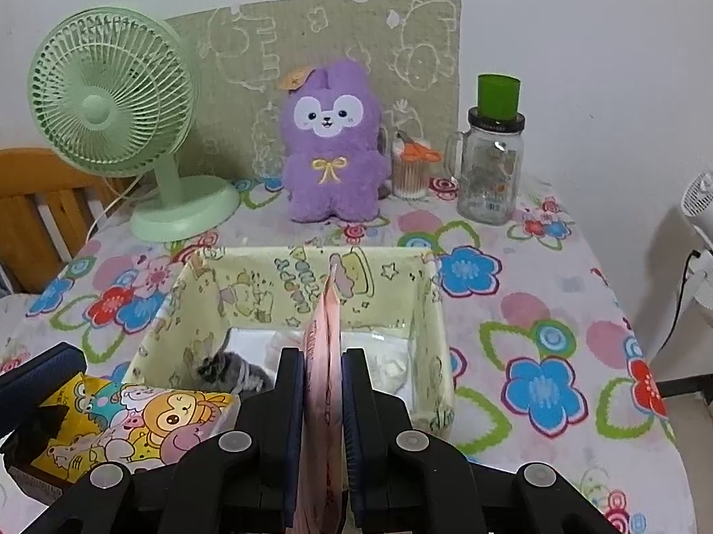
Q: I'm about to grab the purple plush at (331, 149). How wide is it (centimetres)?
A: 13.6
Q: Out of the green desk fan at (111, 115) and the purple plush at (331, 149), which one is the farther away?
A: purple plush
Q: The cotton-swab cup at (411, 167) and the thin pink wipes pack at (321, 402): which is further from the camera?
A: cotton-swab cup
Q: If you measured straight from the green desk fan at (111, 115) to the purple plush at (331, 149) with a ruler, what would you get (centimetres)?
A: 26.9
